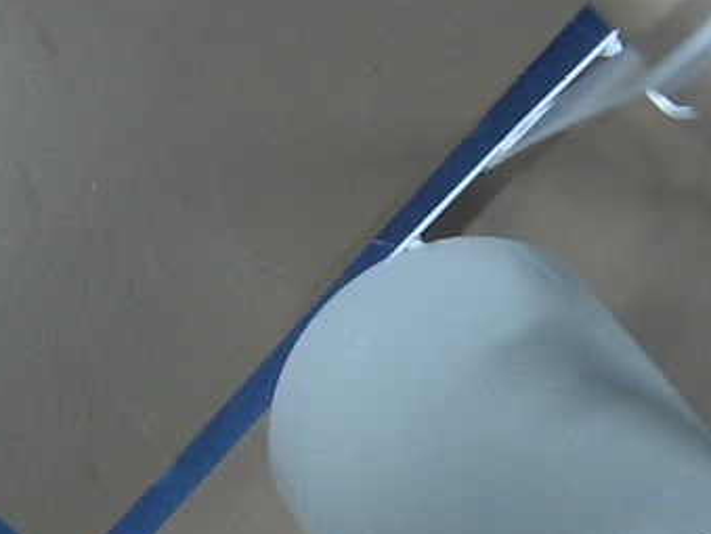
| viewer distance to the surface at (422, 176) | 27.4 cm |
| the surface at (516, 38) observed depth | 27.2 cm |
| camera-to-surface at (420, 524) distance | 13.7 cm |
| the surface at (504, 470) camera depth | 13.3 cm |
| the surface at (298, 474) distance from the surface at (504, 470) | 4.8 cm |
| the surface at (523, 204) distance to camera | 27.3 cm |
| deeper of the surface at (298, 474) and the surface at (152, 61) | The surface at (152, 61) |
